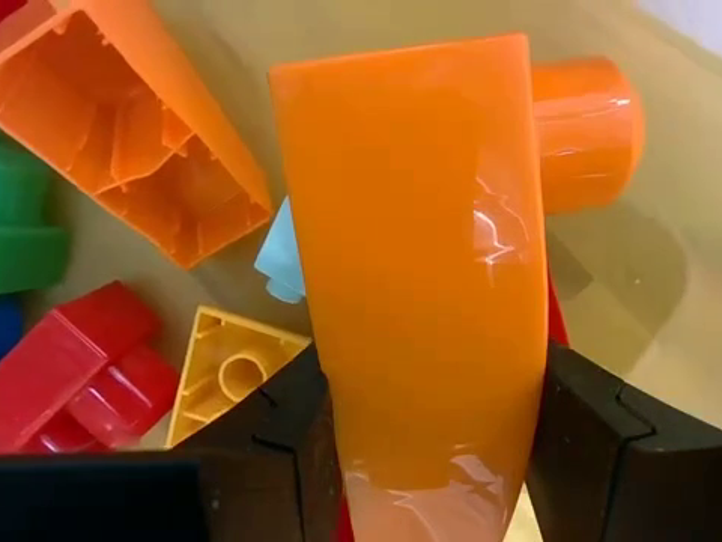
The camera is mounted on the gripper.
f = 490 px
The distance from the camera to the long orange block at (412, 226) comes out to 0.072 meters.
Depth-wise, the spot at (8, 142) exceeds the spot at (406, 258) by 0.072 meters.
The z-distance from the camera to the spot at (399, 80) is 0.067 meters.
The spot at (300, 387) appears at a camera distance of 0.076 meters.
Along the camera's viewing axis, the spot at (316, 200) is 0.072 meters out.
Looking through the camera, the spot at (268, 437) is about 0.062 meters away.
